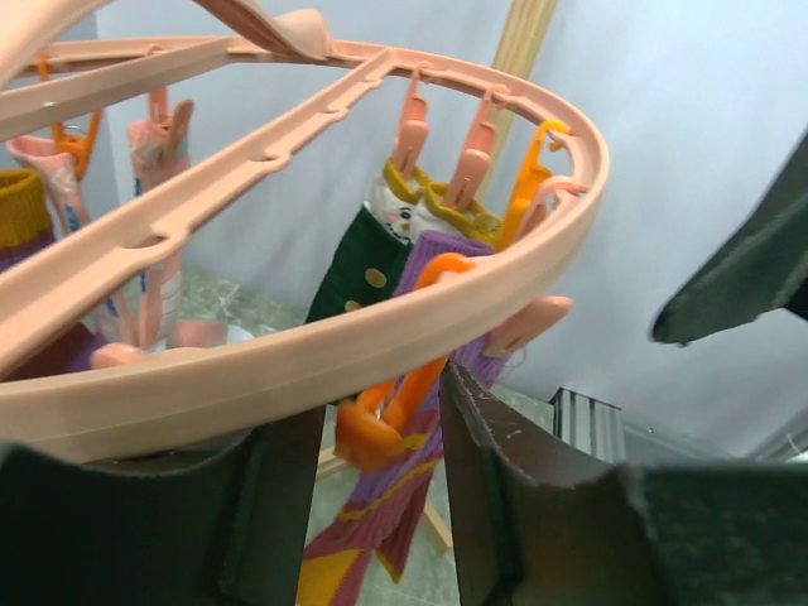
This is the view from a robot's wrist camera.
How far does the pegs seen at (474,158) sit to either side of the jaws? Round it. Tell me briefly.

4 centimetres to the right to line up with the pegs seen at (474,158).

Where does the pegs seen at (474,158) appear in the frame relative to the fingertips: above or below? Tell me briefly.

In the frame, the pegs seen at (474,158) is above the fingertips.

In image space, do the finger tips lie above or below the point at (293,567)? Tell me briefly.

In the frame, the finger tips are above the point at (293,567).

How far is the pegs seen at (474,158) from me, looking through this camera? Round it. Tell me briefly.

I'd estimate 24 centimetres.

